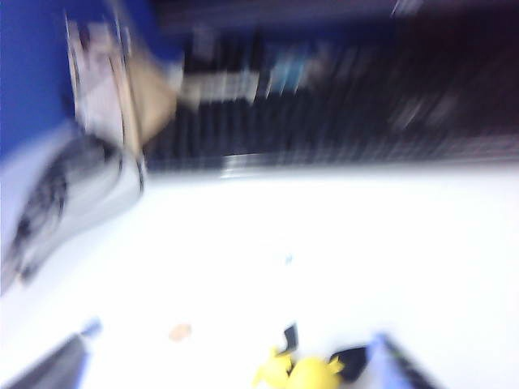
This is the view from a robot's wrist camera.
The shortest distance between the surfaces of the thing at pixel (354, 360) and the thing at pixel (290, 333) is 0.025 m.
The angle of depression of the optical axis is 41°.
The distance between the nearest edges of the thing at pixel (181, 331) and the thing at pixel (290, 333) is 0.076 m.
